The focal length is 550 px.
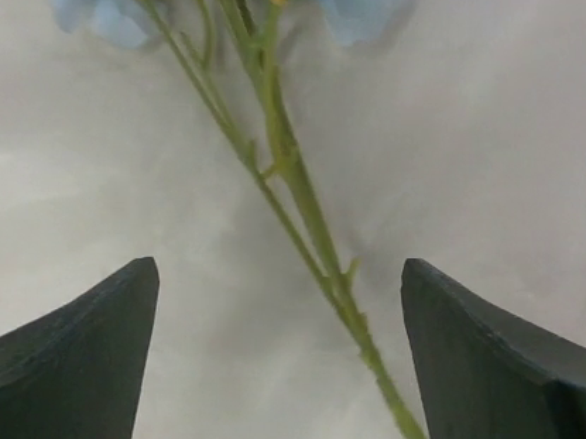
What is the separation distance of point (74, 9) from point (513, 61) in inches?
6.27

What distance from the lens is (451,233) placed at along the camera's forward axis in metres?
0.216

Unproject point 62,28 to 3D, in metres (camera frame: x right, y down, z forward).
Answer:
(-0.076, -0.063, 0.179)

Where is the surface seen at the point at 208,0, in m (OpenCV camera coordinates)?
(-0.029, -0.076, 0.188)

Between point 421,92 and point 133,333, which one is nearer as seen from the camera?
point 133,333

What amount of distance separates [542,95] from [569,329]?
0.097m

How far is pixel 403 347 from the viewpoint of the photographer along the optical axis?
22.0 centimetres

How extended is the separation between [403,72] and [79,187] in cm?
12.5

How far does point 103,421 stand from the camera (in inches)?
4.29

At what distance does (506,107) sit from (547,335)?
138 mm

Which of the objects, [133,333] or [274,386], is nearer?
[133,333]

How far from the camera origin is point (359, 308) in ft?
0.705

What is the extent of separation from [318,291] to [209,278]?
0.136 feet

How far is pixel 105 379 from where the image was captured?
110 mm

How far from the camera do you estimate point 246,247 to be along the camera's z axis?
8.11 inches

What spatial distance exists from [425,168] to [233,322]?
0.093 meters

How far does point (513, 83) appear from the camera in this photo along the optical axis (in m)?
0.211

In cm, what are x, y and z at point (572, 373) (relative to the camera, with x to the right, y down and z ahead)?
(3.8, 2.1, 7.6)

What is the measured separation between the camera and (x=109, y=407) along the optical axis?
11.2 cm

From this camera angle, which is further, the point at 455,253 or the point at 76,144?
the point at 455,253

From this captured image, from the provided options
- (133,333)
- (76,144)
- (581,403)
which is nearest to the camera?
(581,403)

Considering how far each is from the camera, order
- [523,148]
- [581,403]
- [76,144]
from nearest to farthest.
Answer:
[581,403]
[76,144]
[523,148]

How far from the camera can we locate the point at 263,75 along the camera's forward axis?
7.10 inches
